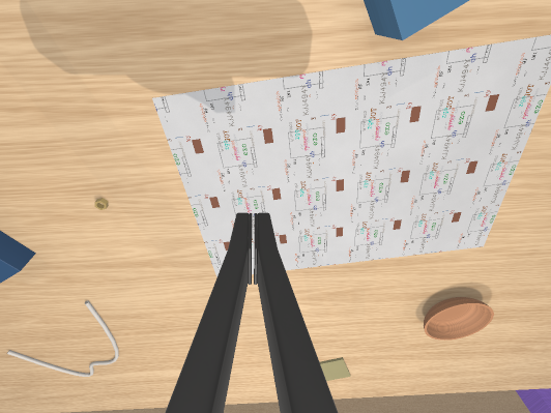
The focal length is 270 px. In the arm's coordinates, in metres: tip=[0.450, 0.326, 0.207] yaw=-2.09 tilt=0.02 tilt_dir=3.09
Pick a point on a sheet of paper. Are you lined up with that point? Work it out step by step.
Sheet of paper: at (361, 152)
Where the gripper would land: (252, 131)
Error right in the image ≈ 0.092 m
Error up in the image ≈ -0.019 m
Image right, in the arm's axes = (cos(yaw), sin(yaw)) = (cos(-2.09), sin(-2.09)) = (-0.496, -0.868)
Image up, in the arm's axes = (-sin(yaw), cos(yaw)) = (0.868, -0.496)
Move = error right × image right + error up × image up = 0.092 × (-0.496, -0.868) + (-0.019) × (0.868, -0.496) = (-0.062, -0.070) m
New position = tip + move = (0.450, 0.326) + (-0.062, -0.070) = (0.388, 0.256) m
Length of the move = √((-0.062)² + (-0.070)²) = 0.094 m
Lined up (within 0.02 m)? 0.094 ≥ 0.02, so no
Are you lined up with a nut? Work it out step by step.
Nut: at (103, 202)
Where the gripper would land: (252, 131)
Error right in the image ≈ -0.136 m
Error up in the image ≈ -0.067 m
Image right, in the arm's axes = (cos(yaw), sin(yaw)) = (cos(-2.09), sin(-2.09)) = (-0.496, -0.868)
Image up, in the arm's axes = (-sin(yaw), cos(yaw)) = (0.868, -0.496)
Move = error right × image right + error up × image up = -0.136 × (-0.496, -0.868) + (-0.067) × (0.868, -0.496) = (0.009, 0.151) m
New position = tip + move = (0.450, 0.326) + (0.009, 0.151) = (0.459, 0.477) m
Length of the move = √(0.009² + 0.151²) = 0.151 m
Lined up (within 0.02 m)? 0.151 ≥ 0.02, so no
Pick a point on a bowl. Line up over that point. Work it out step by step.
Bowl: at (457, 318)
Where the gripper would land: (252, 131)
Error right in the image ≈ 0.274 m
Error up in the image ≈ -0.263 m
Image right, in the arm's axes = (cos(yaw), sin(yaw)) = (cos(-2.09), sin(-2.09)) = (-0.496, -0.868)
Image up, in the arm's axes = (-sin(yaw), cos(yaw)) = (0.868, -0.496)
Move = error right × image right + error up × image up = 0.274 × (-0.496, -0.868) + (-0.263) × (0.868, -0.496) = (-0.364, -0.107) m
New position = tip + move = (0.450, 0.326) + (-0.364, -0.107) = (0.086, 0.219) m
Length of the move = √((-0.364)² + (-0.107)²) = 0.379 m
Already lined up (within 0.02 m)? 0.379 ≥ 0.02, so no
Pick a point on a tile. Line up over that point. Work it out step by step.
Tile: at (335, 369)
Where the gripper would land: (252, 131)
Error right in the image ≈ 0.133 m
Error up in the image ≈ -0.403 m
Image right, in the arm's axes = (cos(yaw), sin(yaw)) = (cos(-2.09), sin(-2.09)) = (-0.496, -0.868)
Image up, in the arm's axes = (-sin(yaw), cos(yaw)) = (0.868, -0.496)
Move = error right × image right + error up × image up = 0.133 × (-0.496, -0.868) + (-0.403) × (0.868, -0.496) = (-0.416, 0.084) m
New position = tip + move = (0.450, 0.326) + (-0.416, 0.084) = (0.034, 0.410) m
Length of the move = √((-0.416)² + 0.084²) = 0.424 m
Already lined up (within 0.02 m)? 0.424 ≥ 0.02, so no
